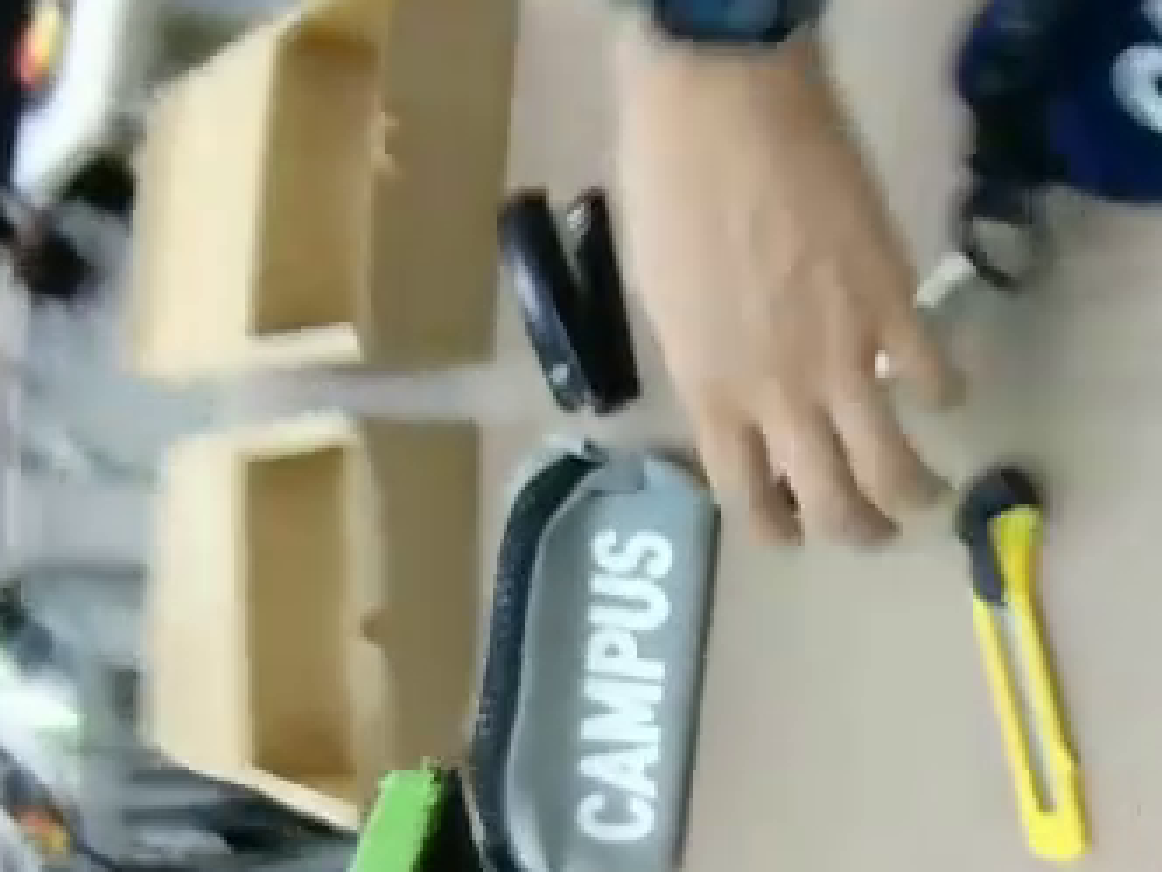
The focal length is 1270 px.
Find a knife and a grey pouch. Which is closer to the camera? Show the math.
Knife: pixel (1027, 684), depth ≈ 46.1 cm
Grey pouch: pixel (600, 663), depth ≈ 58.8 cm
Compare the depths: 46.1 < 58.8
Closer to the camera: knife
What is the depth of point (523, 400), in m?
0.722
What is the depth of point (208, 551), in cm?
87.7
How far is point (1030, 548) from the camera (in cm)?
45.7
